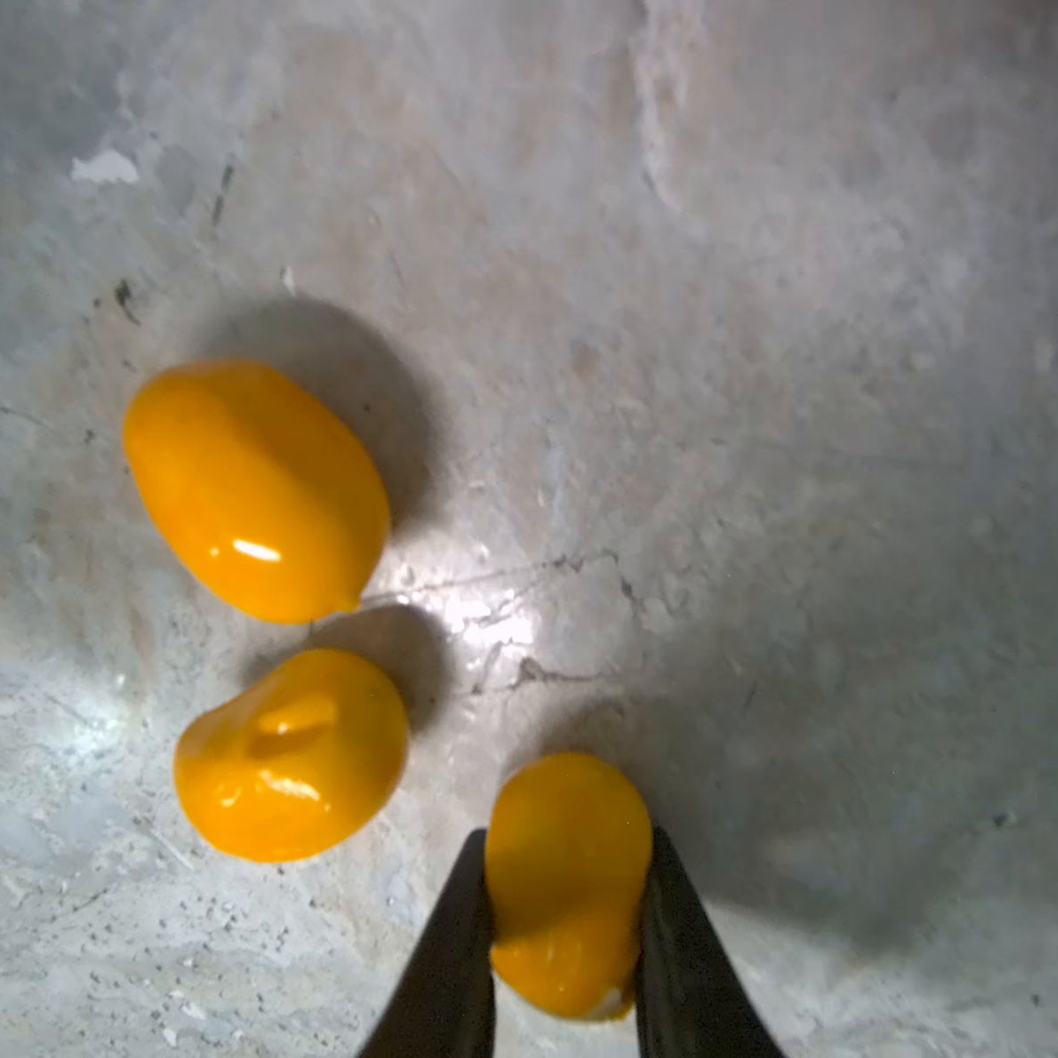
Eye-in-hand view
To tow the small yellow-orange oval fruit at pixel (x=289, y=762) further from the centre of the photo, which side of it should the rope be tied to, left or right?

left

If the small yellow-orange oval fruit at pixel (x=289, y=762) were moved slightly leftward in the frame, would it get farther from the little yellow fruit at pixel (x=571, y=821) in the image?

yes

